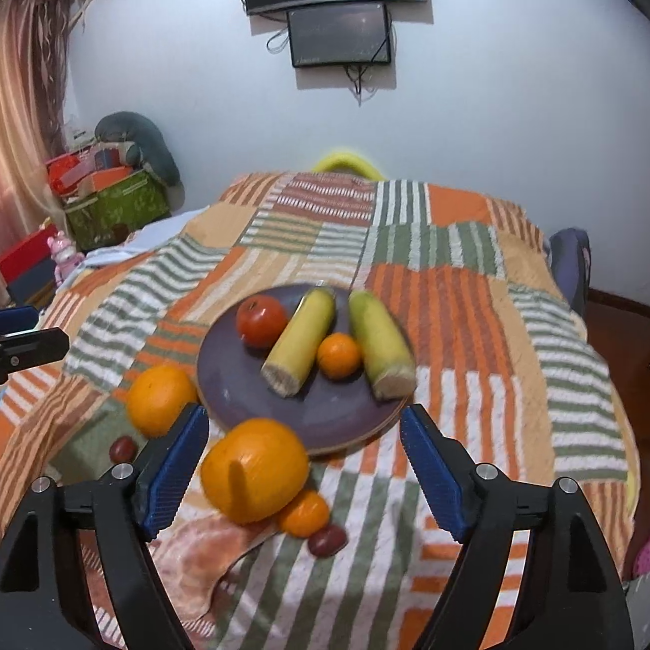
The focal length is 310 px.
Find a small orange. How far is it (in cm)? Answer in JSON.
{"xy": [337, 356], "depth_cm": 25.1}
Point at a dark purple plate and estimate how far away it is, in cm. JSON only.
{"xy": [230, 379], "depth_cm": 26.7}
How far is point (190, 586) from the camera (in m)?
0.13
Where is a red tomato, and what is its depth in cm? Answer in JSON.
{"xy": [261, 321], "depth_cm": 26.8}
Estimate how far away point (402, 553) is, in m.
0.16
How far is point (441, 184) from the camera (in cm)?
112.3
